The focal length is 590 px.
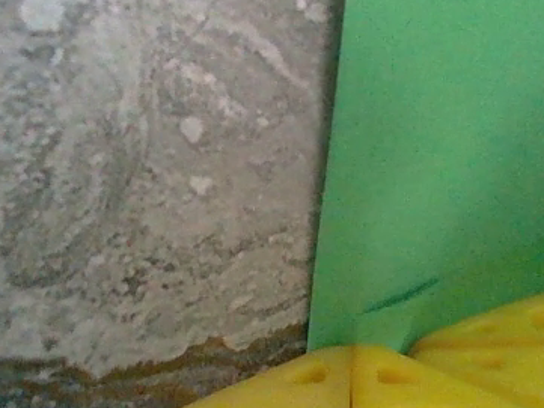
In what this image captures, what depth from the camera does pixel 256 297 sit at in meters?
0.079

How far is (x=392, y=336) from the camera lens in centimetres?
9.7

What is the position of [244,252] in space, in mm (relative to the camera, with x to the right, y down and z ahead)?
(-3, 6, 74)

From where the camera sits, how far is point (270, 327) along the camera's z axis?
0.083 m

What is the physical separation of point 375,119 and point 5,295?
45 millimetres

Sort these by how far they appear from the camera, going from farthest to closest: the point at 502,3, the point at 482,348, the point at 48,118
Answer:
the point at 482,348, the point at 502,3, the point at 48,118

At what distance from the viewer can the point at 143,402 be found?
0.078 m

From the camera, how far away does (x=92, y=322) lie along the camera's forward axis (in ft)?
0.223

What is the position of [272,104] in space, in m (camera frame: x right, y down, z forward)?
(0.000, -0.011, 0.066)

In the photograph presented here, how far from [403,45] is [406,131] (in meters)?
0.012

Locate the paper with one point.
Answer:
(528, 36)

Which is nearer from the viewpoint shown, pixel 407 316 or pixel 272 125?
pixel 272 125

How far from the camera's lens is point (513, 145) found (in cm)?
9.1

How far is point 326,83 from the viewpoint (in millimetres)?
68

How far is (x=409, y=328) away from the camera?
99 mm

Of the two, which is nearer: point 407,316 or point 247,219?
point 247,219

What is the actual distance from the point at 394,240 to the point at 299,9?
3.9 centimetres
